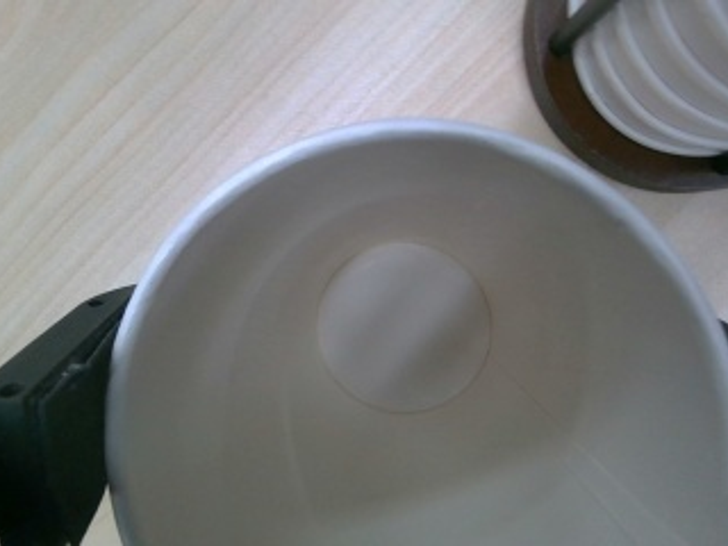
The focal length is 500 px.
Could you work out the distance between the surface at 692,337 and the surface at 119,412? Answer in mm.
My estimate is 73 mm.
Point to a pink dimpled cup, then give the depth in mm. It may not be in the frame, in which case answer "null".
null
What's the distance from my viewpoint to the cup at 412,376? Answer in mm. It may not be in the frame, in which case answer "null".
That's 140 mm.
